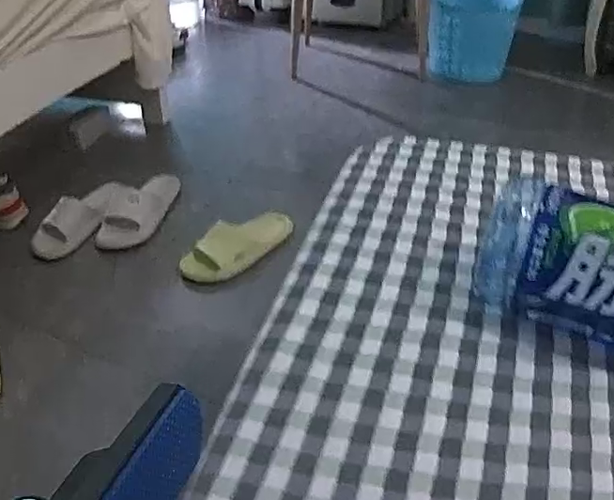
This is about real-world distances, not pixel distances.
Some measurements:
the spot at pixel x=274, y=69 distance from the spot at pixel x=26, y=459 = 65.1 inches
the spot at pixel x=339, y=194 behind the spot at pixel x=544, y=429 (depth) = 6.3 inches
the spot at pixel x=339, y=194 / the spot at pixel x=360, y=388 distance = 6.6 inches
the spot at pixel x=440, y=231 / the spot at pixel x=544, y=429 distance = 6.1 inches
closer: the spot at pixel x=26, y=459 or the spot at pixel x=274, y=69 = the spot at pixel x=26, y=459
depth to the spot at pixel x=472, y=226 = 14.0 inches
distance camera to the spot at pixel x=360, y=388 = 10.2 inches
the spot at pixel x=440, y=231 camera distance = 13.9 inches
